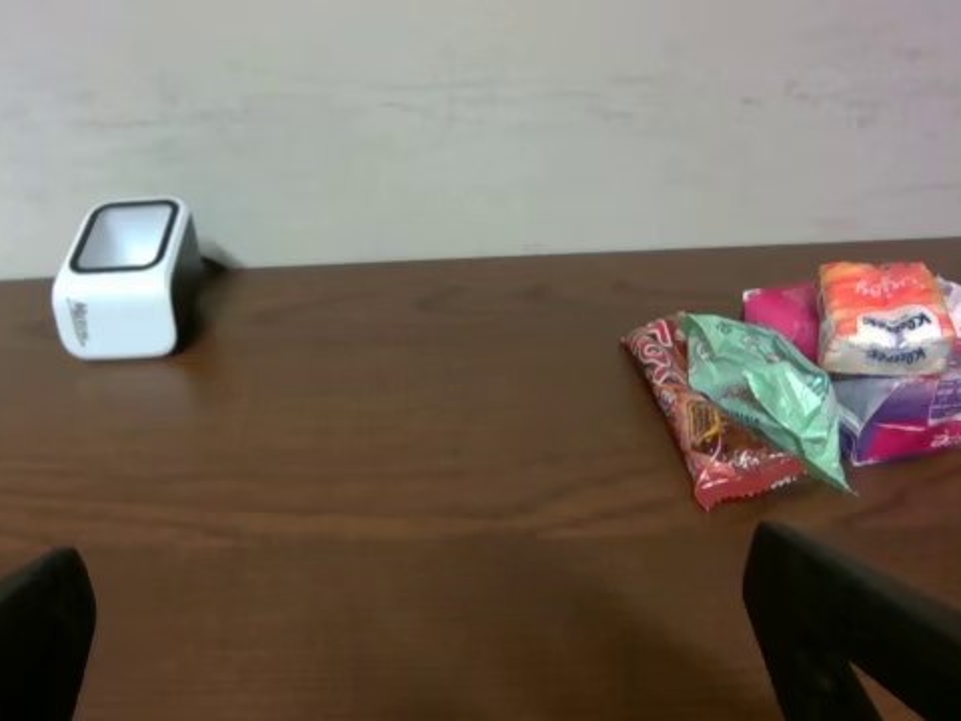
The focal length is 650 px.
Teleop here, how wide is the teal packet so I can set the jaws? Maybe 4.8 centimeters.
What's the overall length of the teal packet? Estimated 10.4 centimeters.
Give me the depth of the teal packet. Looks like 34.7 centimeters.
